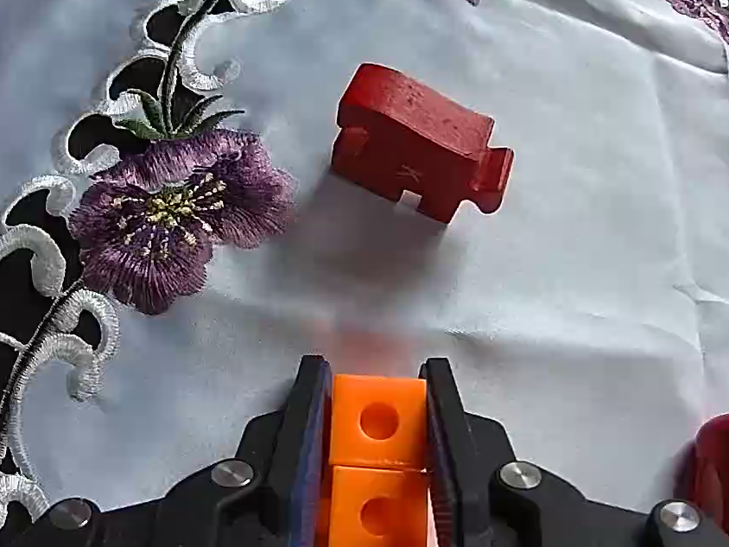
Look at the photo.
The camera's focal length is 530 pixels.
What distance separates the embroidered white cloth at column 725, row 222 from the red wooden block at column 404, row 136, in centimeters? No need to be exact. Approximately 14 cm.
What's the distance from my viewpoint to the large purple embroidered flower at column 149, row 222, in centimeters? No need to be exact. Approximately 13 cm.
How long is the red wooden block at column 404, row 136 in actual size, in centimeters? No need to be exact. Approximately 5 cm.
